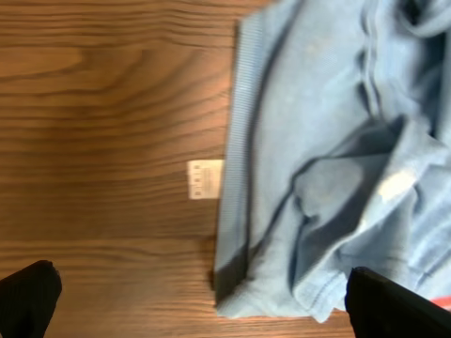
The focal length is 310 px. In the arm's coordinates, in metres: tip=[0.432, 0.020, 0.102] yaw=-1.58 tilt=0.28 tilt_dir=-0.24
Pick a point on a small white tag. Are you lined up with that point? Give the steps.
Small white tag: at (204, 178)
Going straight down, the gripper lands at: (190, 189)
Error right in the picture ≈ 0.009 m
Error up in the picture ≈ 0.007 m
Picture right, in the arm's axes = (cos(yaw), sin(yaw)) = (cos(-1.58), sin(-1.58)) = (-0.009, -1.000)
Picture up, in the arm's axes = (-sin(yaw), cos(yaw)) = (1.000, -0.009)
Move = error right · picture right + error up · picture up = 0.009 · (-0.009, -1.000) + 0.007 · (1.000, -0.009) = (0.007, -0.009) m
New position = tip + move = (0.432, 0.020) + (0.007, -0.009) = (0.439, 0.011) m
Distance to move = √(0.007² + (-0.009)²) = 0.011 m
Lined up (within 0.02 m)? 0.011 < 0.02, so yes
